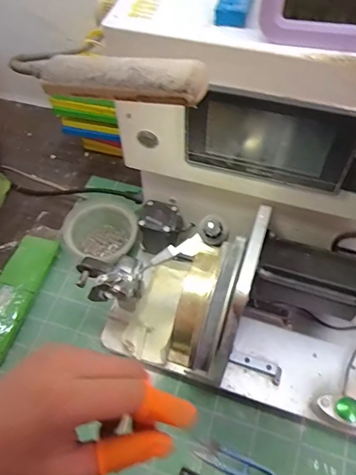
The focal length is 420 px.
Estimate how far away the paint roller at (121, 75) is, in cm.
22.9
